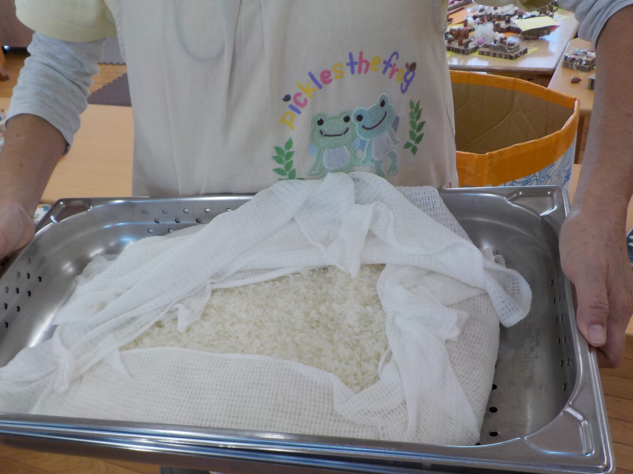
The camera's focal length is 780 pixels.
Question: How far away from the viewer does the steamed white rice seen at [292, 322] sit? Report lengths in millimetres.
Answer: 712 mm.

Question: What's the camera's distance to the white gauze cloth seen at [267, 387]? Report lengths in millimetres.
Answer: 653 mm.

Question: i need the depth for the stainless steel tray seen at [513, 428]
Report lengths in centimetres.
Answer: 64.6 cm.

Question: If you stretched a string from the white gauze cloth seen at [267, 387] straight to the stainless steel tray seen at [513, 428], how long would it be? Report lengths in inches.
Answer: 8.1 in.

